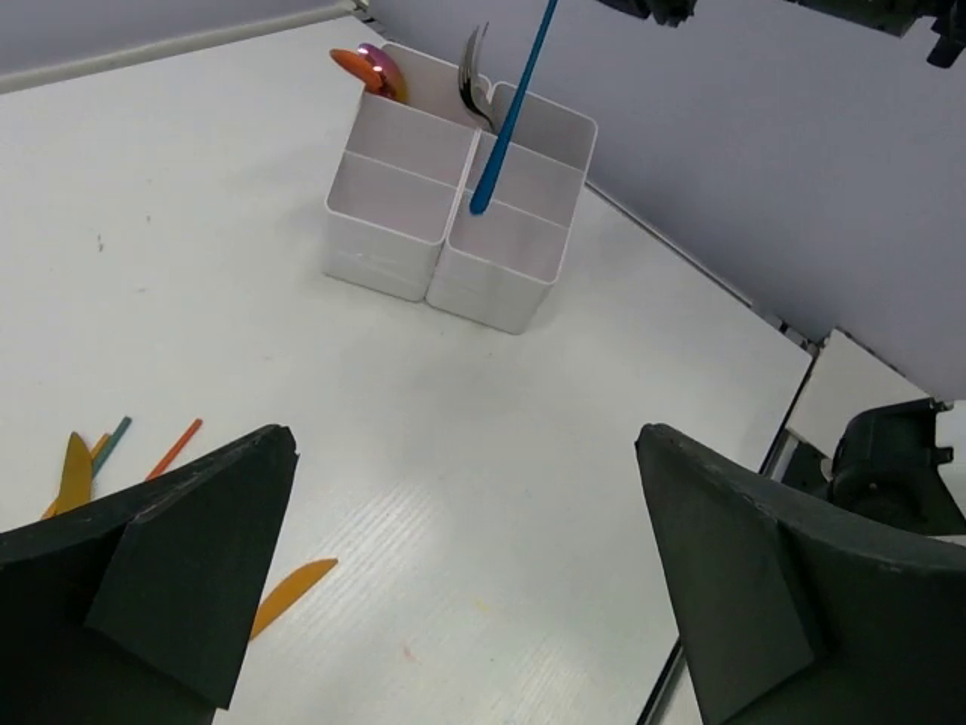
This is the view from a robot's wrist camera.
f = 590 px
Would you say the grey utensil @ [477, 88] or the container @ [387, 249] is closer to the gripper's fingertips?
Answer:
The container.
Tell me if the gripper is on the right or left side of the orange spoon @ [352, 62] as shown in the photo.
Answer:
Right.
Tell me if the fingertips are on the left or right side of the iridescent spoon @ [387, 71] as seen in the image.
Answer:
Right.
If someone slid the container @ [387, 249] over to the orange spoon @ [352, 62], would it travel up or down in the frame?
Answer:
Up.
